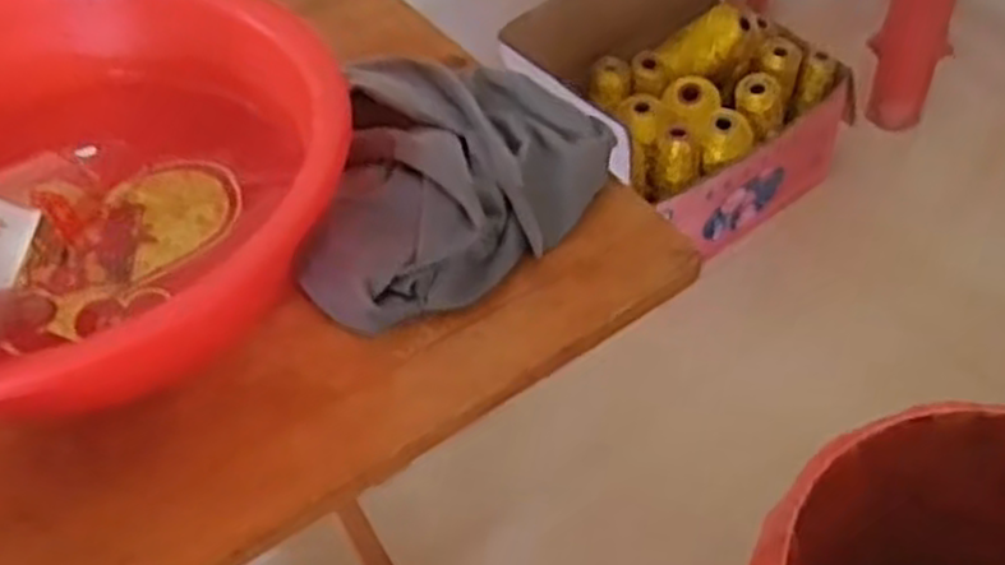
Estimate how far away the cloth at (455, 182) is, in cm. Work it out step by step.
Opposite edges: (298, 285), (614, 138)
Physical span ~ 17.6 cm
Span in pixels = sqrt((614 - 298)**2 + (285 - 138)**2) = 349 px
Focal length ~ 980 px
Distance = focal length * physical span / span in pixels = 980 * 17.6 / 349 = 49.4 cm
